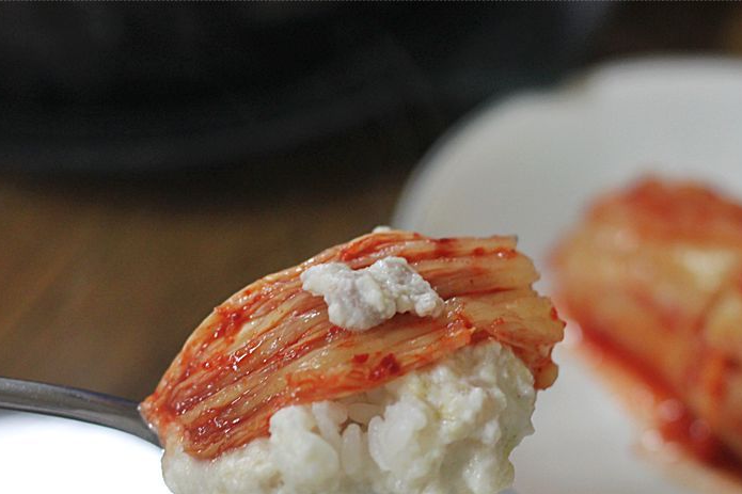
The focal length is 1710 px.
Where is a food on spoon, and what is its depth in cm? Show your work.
Position in the image: (359, 391)
Endpoints: (163, 471), (554, 311)
Size in the image = √((554 − 163)² + (471 − 311)²) = 422 px
Real size ≈ 6.4 cm
Distance from the camera = focal length × real size ÷ size in the image = 1710 × 6.4 ÷ 422 = 25.9 cm
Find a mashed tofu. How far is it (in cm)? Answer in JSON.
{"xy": [371, 459], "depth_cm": 25.9}
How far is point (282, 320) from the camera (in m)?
0.262
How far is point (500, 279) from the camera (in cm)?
27.0
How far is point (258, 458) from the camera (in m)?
0.257
